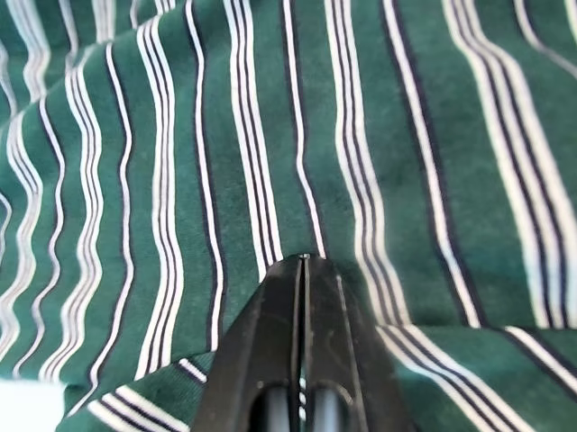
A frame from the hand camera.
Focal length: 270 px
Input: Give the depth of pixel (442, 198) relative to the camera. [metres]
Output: 0.085 metres.
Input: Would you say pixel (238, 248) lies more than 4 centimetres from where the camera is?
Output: Yes.
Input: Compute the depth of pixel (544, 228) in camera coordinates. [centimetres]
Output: 7.8 centimetres.
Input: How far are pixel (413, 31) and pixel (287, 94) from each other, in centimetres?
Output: 4.5 centimetres.
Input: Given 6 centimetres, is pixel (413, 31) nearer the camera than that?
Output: No.
